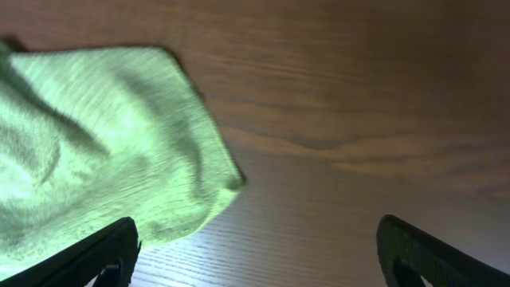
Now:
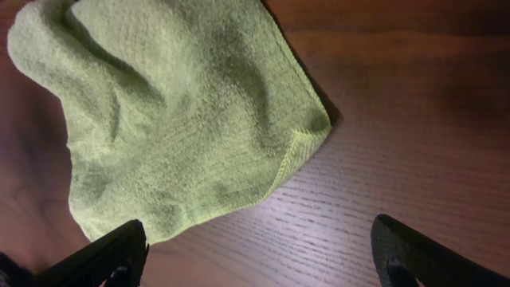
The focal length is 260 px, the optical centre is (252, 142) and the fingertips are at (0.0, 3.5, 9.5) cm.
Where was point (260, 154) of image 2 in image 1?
[193, 201]
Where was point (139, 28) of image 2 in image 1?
[102, 101]
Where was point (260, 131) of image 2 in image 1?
[195, 186]
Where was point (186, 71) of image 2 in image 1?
[147, 142]
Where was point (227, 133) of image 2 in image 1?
[169, 186]
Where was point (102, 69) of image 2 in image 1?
[48, 124]
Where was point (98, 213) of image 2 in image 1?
[15, 259]
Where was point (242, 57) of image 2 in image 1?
[188, 137]
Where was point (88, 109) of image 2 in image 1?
[22, 157]
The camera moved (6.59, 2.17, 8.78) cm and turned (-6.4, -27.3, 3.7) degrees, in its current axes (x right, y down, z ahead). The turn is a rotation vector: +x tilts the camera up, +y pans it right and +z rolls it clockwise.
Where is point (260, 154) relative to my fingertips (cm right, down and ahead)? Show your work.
Same point in image 1: (193, 201)
Lens distortion: small
Corrected for the turn = (193, 201) rotated by (6.4, 27.3, -3.7) degrees = (322, 171)
Shift in x = 322 − 260 = 62 px
Pixels from centre = 322 − 252 = 70 px
Depth = (focal length × move right − pixels from centre × move ahead) / shift = (260 × 6.59 − 70 × 8.78) / 62 = (1713.4 − 614.6) / 62 = 1098.8 / 62 = 17.7 cm
Right of the camera = (x − centre x) × depth / focal length = (260 − 252) × 17.7 / 260 = 0.5 cm
Down from the camera = (y − centre y) × depth / focal length = (154 − 142) × 17.7 / 260 = 0.8 cm
From the fingertips = (right, down, depth) − fingertips = (0.5, 0.8, 17.7) − (0.0, 3.5, 9.5) = (0.5, -2.7, 8.2) cm
Between the fingers? no
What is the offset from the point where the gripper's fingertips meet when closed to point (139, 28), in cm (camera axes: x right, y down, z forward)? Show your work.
Same point in image 1: (102, 101)
Lens distortion: small
Corrected for the turn = (102, 101) rotated by (6.4, 27.3, -3.7) degrees = (236, 83)
Shift in x = 236 − 139 = 97 px
Pixels from centre = 236 − 252 = -16 px
Depth = (focal length × move right − pixels from centre × move ahead) / shift = (260 × 6.59 − (-16) × 8.78) / 97 = (1713.4 − (-140.48)) / 97 = 1853.88 / 97 = 19.1 cm
Right of the camera ≈ -8.4 cm
Down from the camera ≈ -8.5 cm
From the fingertips = (right, down, depth) − fingertips = (-8.4, -8.5, 19.1) − (0.0, 3.5, 9.5) = (-8.4, -12.0, 9.6) cm
Between the fingers? no
